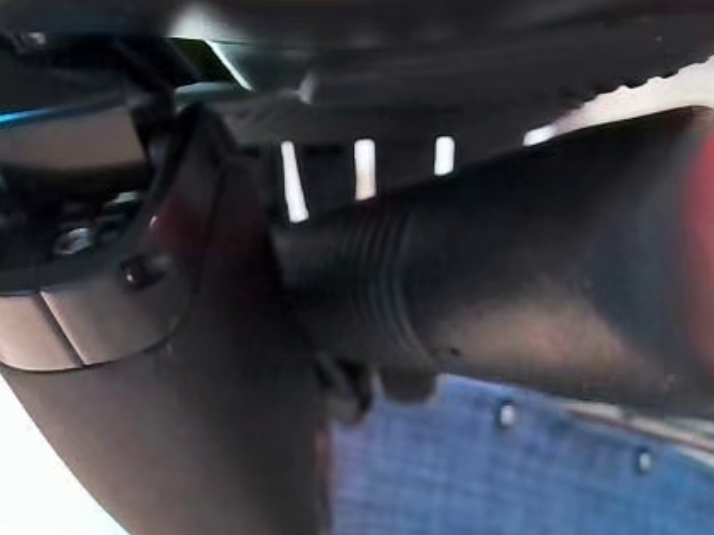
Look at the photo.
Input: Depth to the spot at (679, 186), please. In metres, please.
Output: Somewhere near 0.059 m.
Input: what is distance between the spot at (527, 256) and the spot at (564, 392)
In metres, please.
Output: My estimate is 0.021 m.
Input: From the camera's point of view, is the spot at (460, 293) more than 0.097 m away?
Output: no
